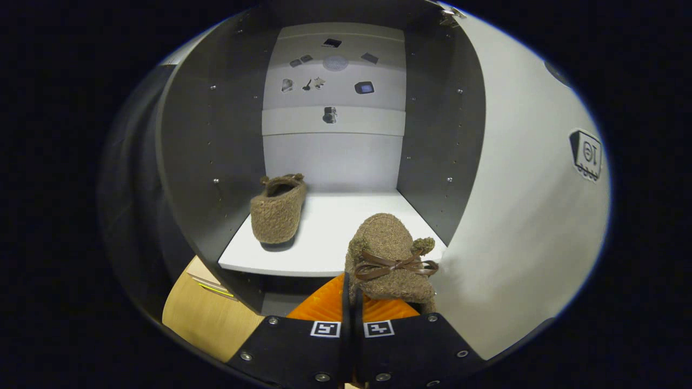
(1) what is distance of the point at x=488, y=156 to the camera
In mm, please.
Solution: 134
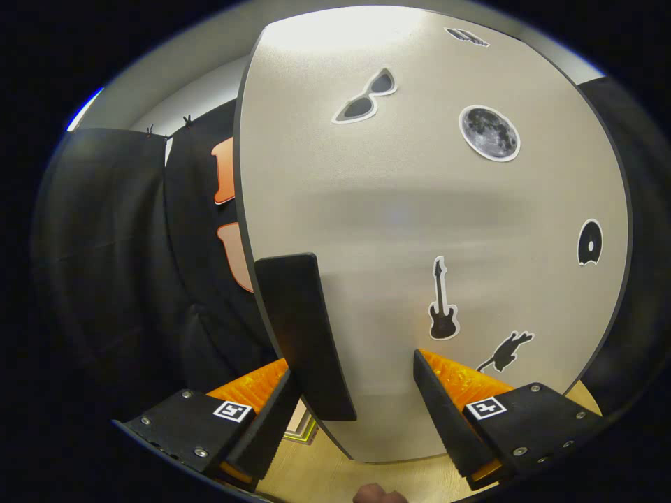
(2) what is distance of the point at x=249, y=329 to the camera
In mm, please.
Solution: 766
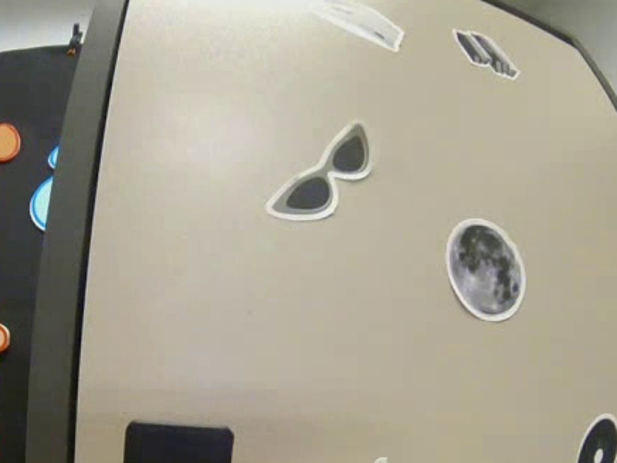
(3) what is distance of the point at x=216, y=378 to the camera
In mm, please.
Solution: 144
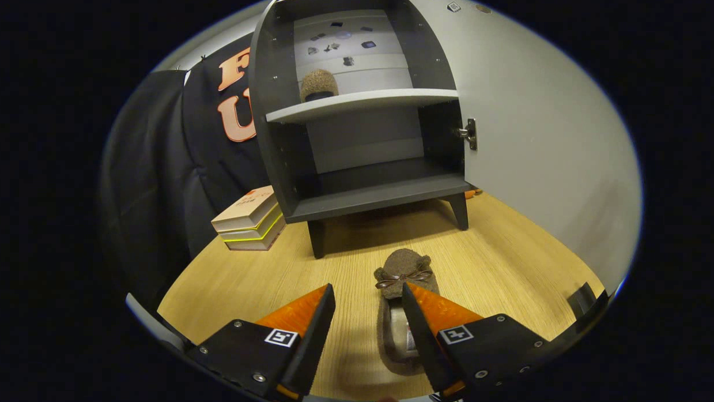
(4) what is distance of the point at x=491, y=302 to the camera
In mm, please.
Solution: 170
